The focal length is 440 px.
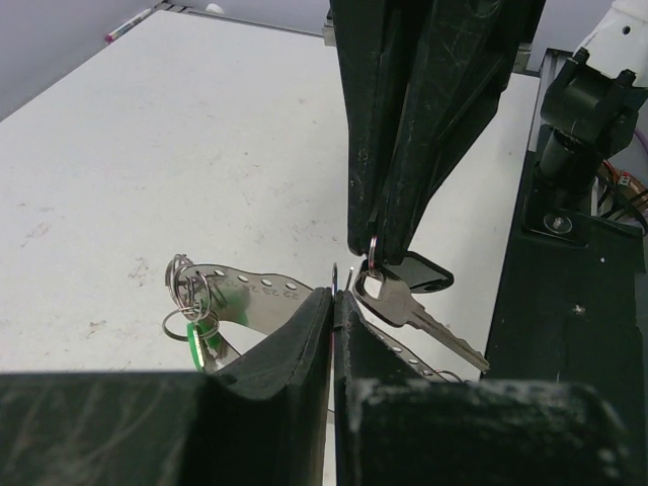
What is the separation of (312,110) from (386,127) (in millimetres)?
519

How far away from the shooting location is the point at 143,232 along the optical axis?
1.632 feet

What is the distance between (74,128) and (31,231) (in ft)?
0.618

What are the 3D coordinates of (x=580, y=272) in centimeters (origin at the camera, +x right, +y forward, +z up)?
(26.2, 42.8, -3.0)

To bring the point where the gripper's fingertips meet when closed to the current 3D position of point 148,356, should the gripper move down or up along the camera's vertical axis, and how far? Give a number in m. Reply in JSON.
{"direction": "down", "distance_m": 0.085}

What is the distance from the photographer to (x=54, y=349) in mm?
413

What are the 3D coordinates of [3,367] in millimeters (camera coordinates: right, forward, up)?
(-288, 406, -112)

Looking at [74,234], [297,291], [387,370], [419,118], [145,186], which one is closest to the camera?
[387,370]

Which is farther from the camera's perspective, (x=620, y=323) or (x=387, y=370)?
(x=620, y=323)

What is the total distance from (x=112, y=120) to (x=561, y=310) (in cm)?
61.6

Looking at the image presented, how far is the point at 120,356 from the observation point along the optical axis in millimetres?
405

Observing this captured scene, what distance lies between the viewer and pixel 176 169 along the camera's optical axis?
1.834 feet

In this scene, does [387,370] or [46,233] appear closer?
[387,370]

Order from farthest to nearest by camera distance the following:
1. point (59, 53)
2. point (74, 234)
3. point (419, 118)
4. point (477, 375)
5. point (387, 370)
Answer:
point (59, 53) → point (74, 234) → point (477, 375) → point (419, 118) → point (387, 370)

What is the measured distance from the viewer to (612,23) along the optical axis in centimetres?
36.9

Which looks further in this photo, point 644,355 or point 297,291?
point 644,355

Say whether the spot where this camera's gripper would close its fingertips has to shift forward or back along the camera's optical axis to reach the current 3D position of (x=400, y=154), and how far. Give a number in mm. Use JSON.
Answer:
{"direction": "back", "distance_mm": 23}

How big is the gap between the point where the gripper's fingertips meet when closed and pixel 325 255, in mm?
315

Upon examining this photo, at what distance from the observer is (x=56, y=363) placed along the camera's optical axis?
0.405 meters

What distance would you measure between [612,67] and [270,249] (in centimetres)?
37.0

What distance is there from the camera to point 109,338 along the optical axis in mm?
417

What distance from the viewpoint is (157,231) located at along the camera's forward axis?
0.498 meters

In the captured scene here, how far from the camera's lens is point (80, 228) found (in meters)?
0.507

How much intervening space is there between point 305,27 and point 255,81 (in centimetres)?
22.4

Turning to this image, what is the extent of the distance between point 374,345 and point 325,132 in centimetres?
52.8

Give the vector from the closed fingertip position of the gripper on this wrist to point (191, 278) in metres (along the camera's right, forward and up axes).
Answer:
(-0.055, 0.024, 0.005)

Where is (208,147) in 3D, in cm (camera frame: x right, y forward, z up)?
(-15.1, 58.4, 12.5)
